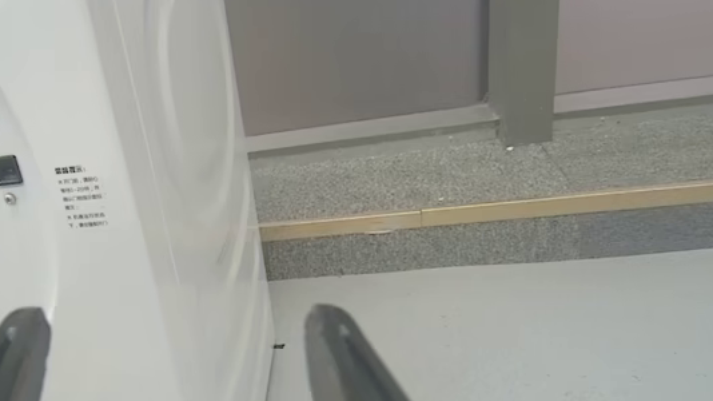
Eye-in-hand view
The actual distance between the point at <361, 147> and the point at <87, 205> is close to 100.7 cm.
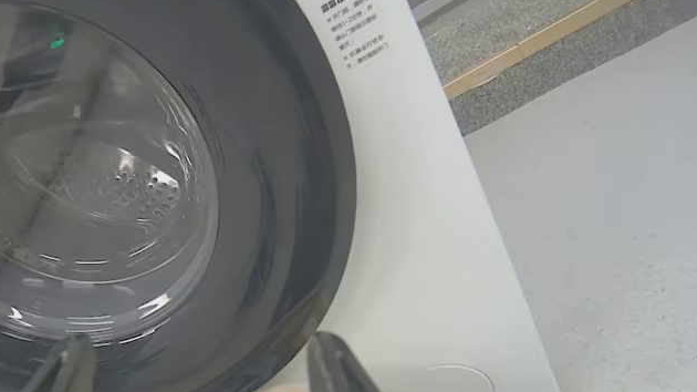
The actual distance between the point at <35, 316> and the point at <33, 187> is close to 13.1 cm.
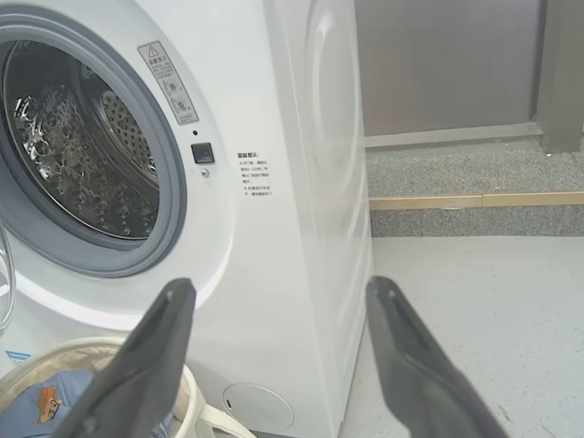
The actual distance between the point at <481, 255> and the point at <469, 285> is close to 12.4 cm.
